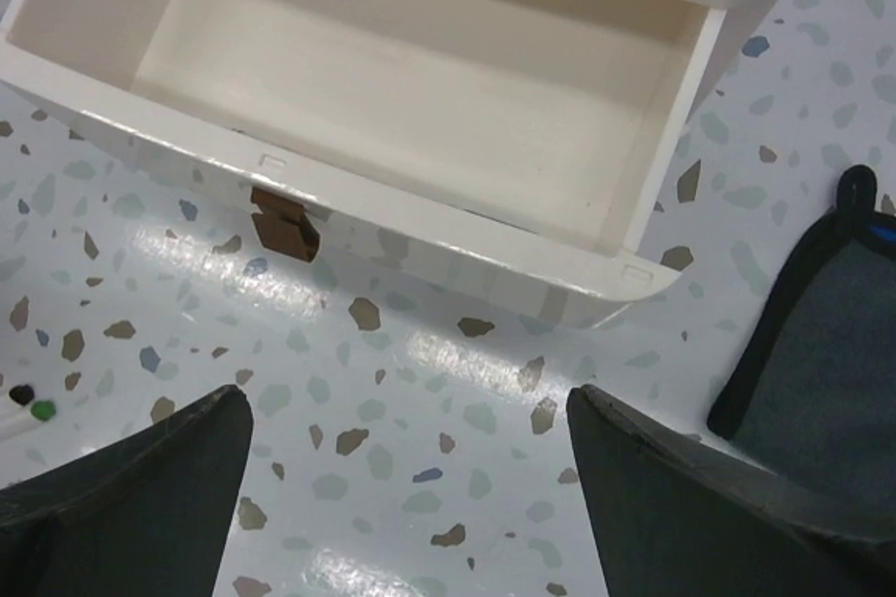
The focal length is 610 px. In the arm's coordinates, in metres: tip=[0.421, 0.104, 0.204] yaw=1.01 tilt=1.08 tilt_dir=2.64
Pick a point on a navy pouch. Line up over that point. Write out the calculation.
Navy pouch: pixel (819, 346)
Spot straight below the gripper: (445, 428)
Gap right in the picture ~ 0.194 m
Gap up in the picture ~ 0.040 m
Picture right, in the arm's axes = (cos(yaw), sin(yaw)) = (cos(1.01), sin(1.01)) = (0.532, 0.847)
Picture up, in the arm's axes = (-sin(yaw), cos(yaw)) = (-0.847, 0.532)
Move = gap right * picture right + gap up * picture up = 0.194 * (0.532, 0.847) + 0.040 * (-0.847, 0.532) = (0.069, 0.186) m
New position = tip + move = (0.421, 0.104) + (0.069, 0.186) = (0.490, 0.290) m
Distance to move = sqrt(0.069**2 + 0.186**2) = 0.198 m
Already lined up (within 0.02 m)? 0.198 >= 0.02, so no
